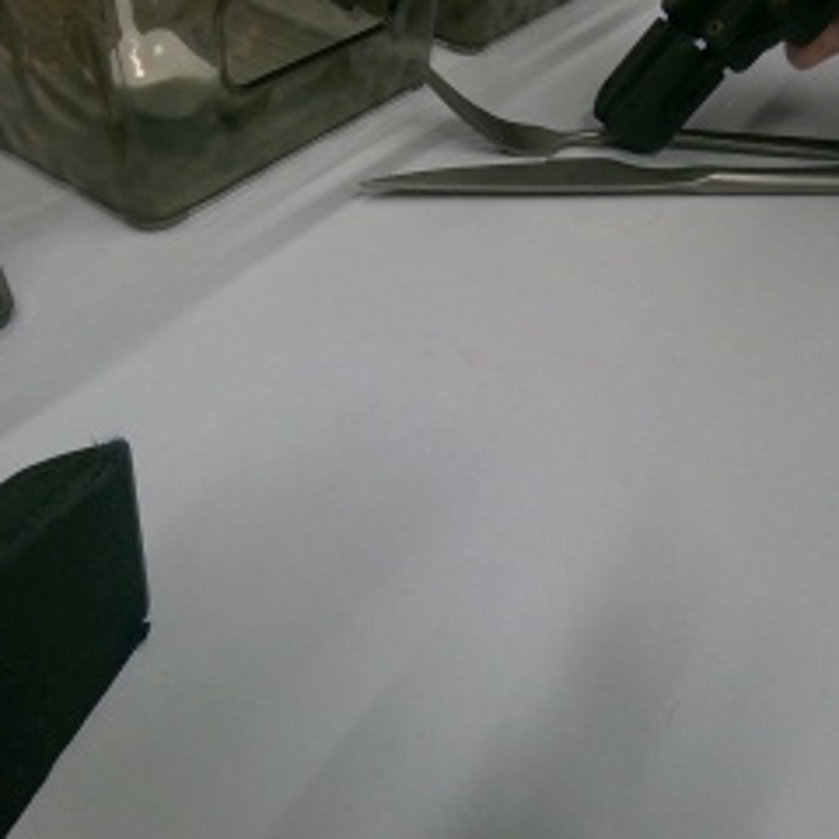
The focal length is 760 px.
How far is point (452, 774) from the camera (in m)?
0.14
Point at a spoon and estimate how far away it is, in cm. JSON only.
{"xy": [162, 75], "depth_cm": 20.1}
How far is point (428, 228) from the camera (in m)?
0.25
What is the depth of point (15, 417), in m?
0.18
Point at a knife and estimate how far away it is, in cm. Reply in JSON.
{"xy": [589, 176], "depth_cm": 27.3}
